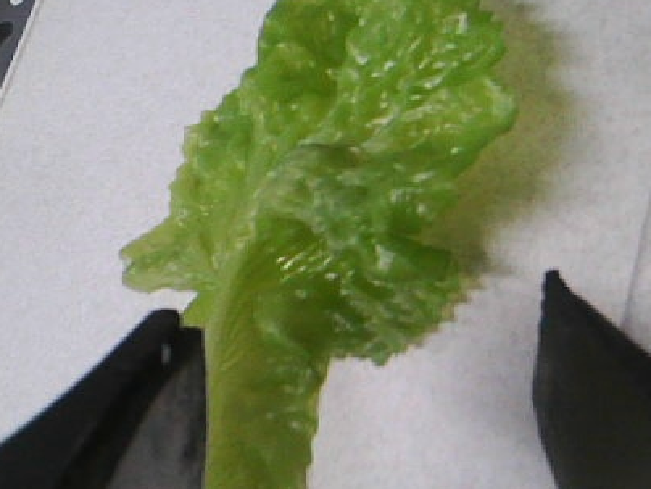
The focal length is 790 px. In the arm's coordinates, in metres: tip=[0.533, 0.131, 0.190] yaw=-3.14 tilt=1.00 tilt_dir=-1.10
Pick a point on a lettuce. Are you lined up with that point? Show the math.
Lettuce: pixel (340, 181)
Where the gripper would land if lowered vertically: (545, 416)
Offset right in the picture ≈ -0.030 m
Offset up in the picture ≈ 0.050 m
Picture right, in the arm's axes = (cos(yaw), sin(yaw)) = (cos(-3.14), sin(-3.14)) = (-1.000, -0.002)
Picture up, in the arm's axes = (-sin(yaw), cos(yaw)) = (0.002, -1.000)
Move = offset right · picture right + offset up · picture up = -0.030 · (-1.000, -0.002) + 0.050 · (0.002, -1.000) = (0.030, -0.050) m
Goal = tip + move = (0.533, 0.131) + (0.030, -0.050) = (0.563, 0.081) m
Length of the move = √(0.030² + (-0.050)²) = 0.058 m
Lined up (within 0.02 m)? 0.058 ≥ 0.02, so no
